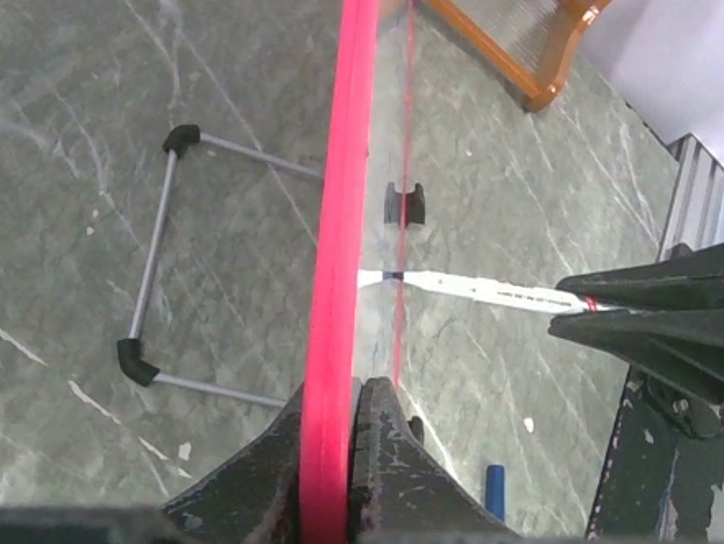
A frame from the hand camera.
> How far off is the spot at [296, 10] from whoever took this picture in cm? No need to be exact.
Looks like 52 centimetres.
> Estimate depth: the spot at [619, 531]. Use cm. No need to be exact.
It's 48 centimetres away.
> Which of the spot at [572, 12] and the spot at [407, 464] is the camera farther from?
I think the spot at [572, 12].
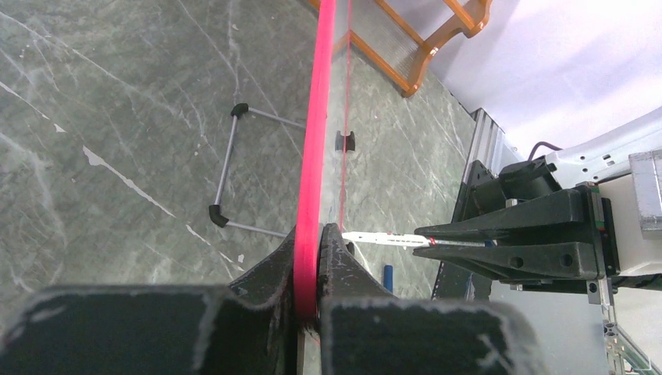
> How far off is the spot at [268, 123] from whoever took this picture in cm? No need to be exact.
Looks like 42 centimetres.
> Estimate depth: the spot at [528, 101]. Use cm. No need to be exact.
It's 75 centimetres away.
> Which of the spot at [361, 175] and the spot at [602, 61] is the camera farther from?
I think the spot at [602, 61].
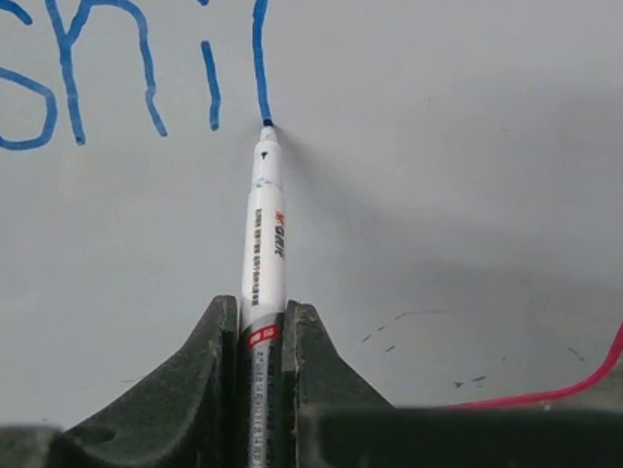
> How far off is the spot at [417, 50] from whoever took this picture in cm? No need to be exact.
Looks like 18 centimetres.
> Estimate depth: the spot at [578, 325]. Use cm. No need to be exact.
It's 28 centimetres away.
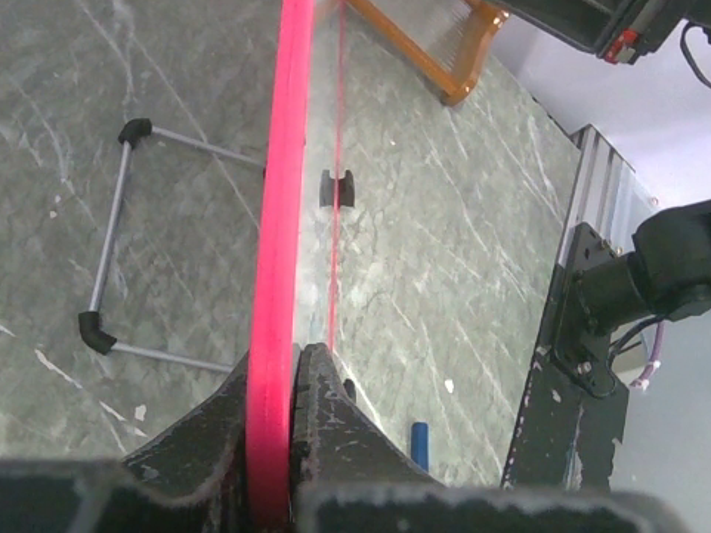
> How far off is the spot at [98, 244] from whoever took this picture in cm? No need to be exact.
Looks like 35 centimetres.
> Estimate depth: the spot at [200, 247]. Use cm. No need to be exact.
It's 40 centimetres away.
